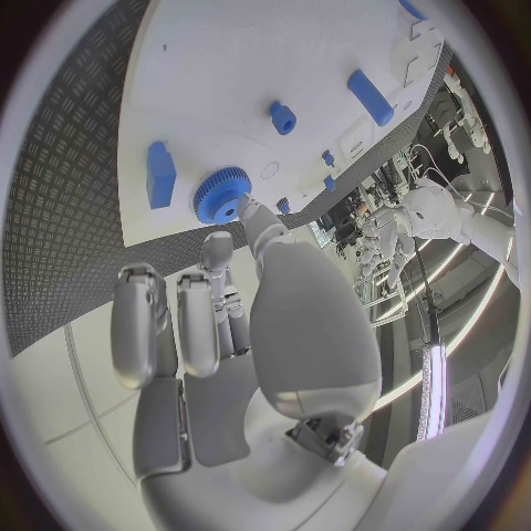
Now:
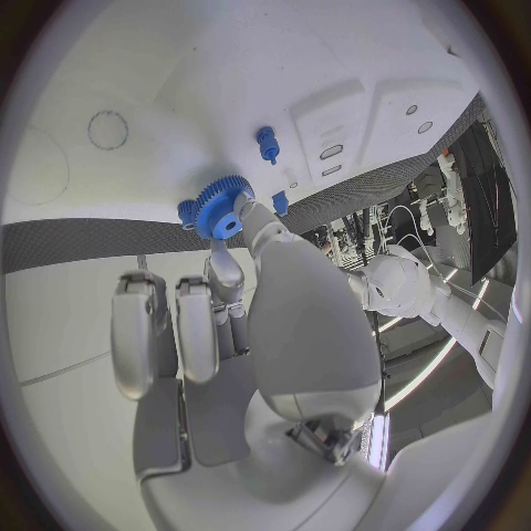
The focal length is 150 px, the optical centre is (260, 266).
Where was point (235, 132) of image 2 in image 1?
[314, 157]
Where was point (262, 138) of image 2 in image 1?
[325, 156]
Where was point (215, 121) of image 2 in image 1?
[308, 156]
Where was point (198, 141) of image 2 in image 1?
[299, 166]
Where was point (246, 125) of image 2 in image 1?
[319, 153]
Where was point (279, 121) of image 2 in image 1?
[331, 145]
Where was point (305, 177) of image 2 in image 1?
[342, 162]
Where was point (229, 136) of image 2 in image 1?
[311, 160]
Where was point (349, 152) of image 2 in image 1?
[365, 140]
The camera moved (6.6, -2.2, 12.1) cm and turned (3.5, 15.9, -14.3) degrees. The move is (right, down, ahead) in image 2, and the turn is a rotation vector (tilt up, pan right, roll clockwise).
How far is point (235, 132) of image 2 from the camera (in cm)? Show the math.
In image 1: (314, 157)
Lens distortion: too large to triangulate
Estimated depth ~ 8.6 cm
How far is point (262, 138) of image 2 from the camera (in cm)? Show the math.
In image 1: (325, 156)
Lens distortion: too large to triangulate
Estimated depth ~ 9.4 cm
